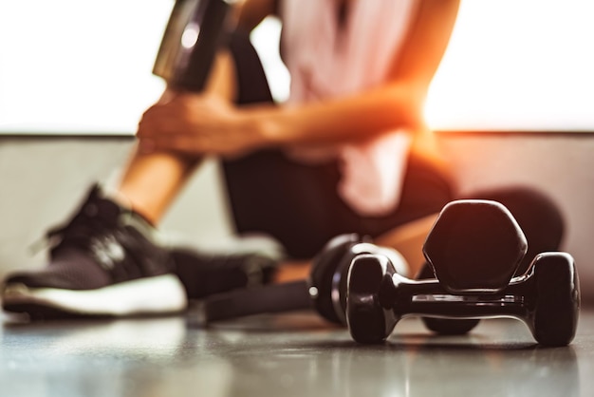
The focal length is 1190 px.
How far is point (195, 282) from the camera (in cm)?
167.2
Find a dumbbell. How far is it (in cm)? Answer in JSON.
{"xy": [468, 279], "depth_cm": 99.7}
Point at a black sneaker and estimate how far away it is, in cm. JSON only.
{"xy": [221, 271], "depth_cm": 166.2}
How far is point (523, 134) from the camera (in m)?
1.818
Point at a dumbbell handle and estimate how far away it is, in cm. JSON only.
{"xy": [454, 304], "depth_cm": 103.3}
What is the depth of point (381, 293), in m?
1.038
